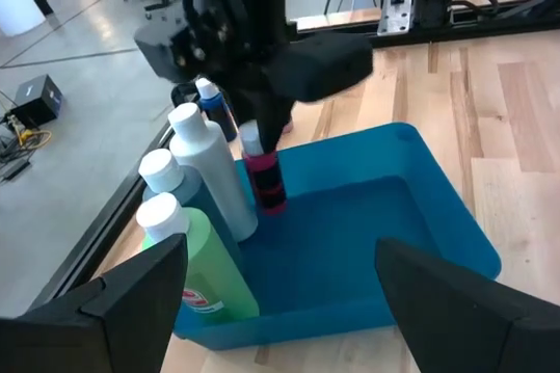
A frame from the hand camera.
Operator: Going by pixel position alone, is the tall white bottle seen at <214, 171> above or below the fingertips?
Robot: above
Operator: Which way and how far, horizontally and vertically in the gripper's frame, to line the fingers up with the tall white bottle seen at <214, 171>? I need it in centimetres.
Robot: left: 4.4 centimetres / down: 3.3 centimetres
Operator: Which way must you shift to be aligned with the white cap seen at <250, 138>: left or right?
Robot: left
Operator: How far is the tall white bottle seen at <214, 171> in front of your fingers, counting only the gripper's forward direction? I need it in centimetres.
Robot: about 19.4 centimetres
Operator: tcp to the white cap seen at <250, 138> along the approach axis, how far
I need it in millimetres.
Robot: about 200 millimetres
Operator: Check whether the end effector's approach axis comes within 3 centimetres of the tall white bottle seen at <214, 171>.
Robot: no
